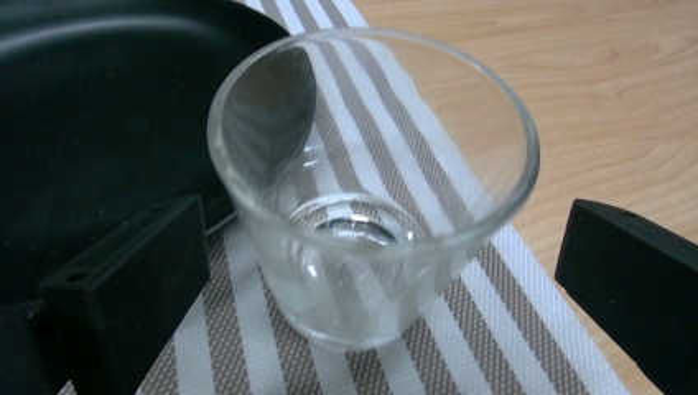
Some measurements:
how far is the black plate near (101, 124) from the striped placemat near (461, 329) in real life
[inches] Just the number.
7.6
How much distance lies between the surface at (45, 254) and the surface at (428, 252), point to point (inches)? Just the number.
5.6
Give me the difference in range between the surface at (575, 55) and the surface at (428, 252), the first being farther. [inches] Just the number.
8.0
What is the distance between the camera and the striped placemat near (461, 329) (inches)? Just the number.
5.4
